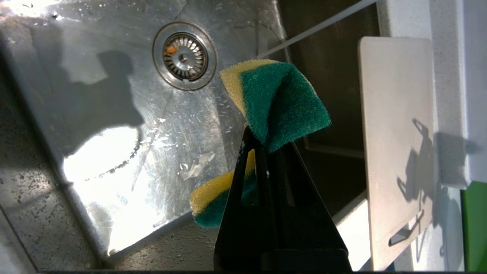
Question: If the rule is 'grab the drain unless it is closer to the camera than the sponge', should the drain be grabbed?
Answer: Yes.

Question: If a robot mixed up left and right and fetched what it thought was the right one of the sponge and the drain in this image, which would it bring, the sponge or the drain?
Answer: The drain.

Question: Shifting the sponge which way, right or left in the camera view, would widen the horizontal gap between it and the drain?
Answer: Right.

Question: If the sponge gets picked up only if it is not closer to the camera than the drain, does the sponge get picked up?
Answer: No.

